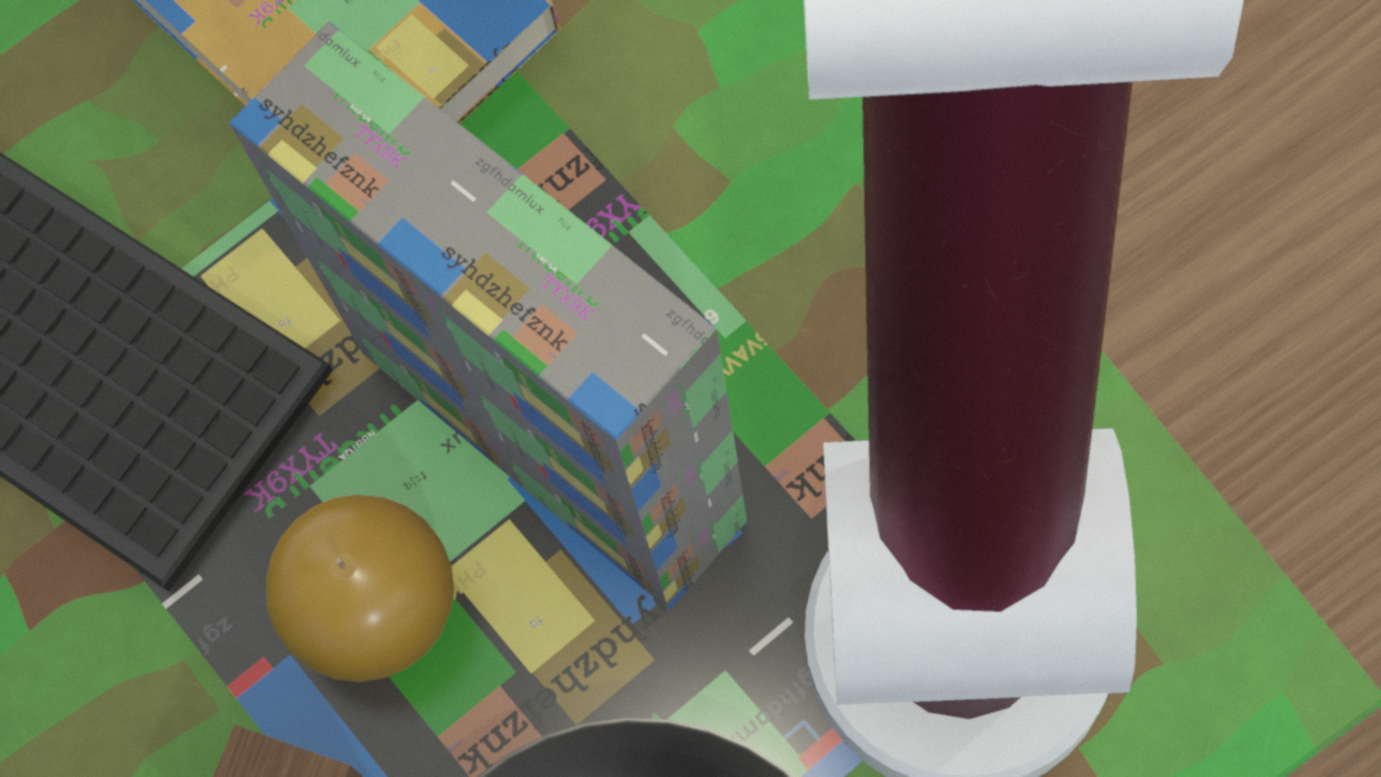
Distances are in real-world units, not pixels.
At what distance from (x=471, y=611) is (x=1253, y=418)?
1047mm

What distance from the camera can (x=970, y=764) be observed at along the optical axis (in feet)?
3.45

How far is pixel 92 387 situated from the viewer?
3.782 feet

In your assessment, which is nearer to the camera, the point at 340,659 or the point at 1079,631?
the point at 1079,631

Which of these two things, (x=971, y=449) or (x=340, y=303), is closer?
(x=971, y=449)

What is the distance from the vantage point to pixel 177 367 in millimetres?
1153

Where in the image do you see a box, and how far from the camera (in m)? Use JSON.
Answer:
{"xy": [504, 313], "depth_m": 0.884}

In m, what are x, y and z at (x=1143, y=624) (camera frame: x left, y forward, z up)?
(-0.206, 1.103, -0.107)

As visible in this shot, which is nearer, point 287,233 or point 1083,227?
point 1083,227

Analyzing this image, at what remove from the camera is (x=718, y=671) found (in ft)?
3.63

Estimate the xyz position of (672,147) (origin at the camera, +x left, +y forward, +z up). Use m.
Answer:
(0.009, 1.193, 0.119)

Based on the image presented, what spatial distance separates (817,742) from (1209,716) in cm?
17.6

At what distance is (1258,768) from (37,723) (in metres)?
0.56

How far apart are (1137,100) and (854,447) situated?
121.6 centimetres

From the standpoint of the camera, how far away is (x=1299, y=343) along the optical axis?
2019 millimetres

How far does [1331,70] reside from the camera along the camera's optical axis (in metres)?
2.10

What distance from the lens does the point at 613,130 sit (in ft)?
3.93

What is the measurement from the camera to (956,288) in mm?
758
